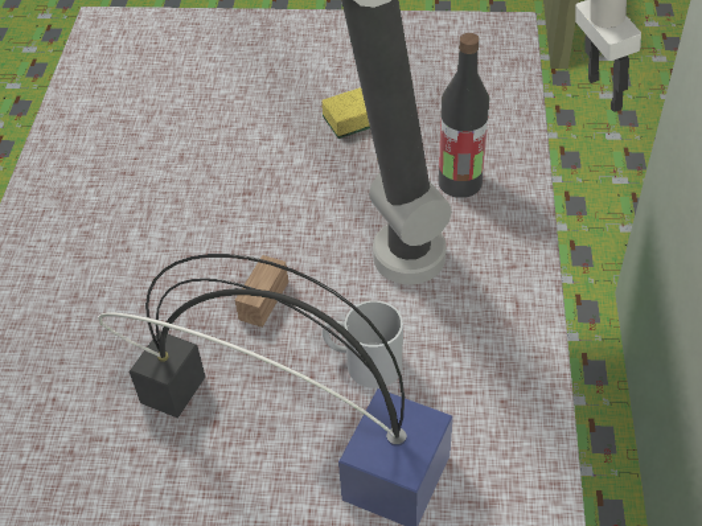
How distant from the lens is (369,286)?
1.571 m

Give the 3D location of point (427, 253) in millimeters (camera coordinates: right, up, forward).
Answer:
(121, 16, 1565)

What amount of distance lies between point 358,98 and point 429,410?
0.719m

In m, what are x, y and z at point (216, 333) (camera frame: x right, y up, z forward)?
(-0.205, -0.108, 1.521)

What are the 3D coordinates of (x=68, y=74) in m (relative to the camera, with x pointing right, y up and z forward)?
(-0.550, 0.367, 1.949)

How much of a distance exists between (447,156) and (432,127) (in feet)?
0.629

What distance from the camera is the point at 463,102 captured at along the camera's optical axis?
154.3 cm

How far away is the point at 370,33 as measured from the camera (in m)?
1.203

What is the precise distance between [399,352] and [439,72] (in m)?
0.712

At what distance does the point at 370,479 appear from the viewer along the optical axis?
124.5cm

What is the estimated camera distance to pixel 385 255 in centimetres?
156.5

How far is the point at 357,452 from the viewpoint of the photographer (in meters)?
1.256

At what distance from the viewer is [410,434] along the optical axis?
4.169ft

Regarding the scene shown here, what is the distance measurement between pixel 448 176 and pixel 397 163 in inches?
11.54

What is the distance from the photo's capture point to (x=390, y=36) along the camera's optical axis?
1.213m

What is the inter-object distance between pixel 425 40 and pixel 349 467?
3.369ft

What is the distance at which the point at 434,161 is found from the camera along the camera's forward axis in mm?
1752
